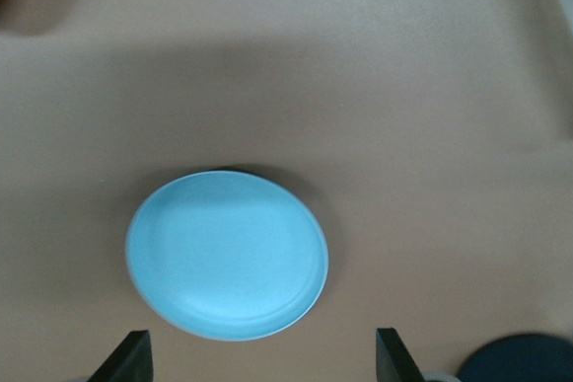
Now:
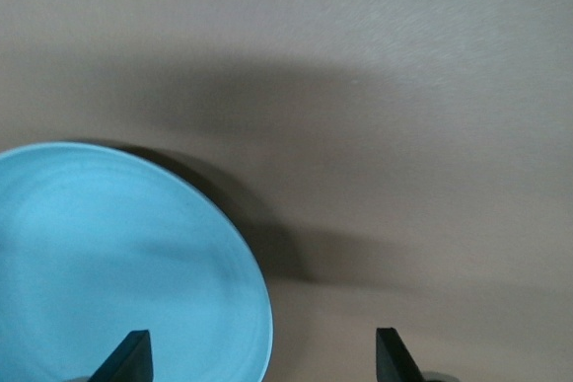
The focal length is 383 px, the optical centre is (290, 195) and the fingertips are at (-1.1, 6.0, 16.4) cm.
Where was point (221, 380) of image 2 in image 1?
[304, 282]
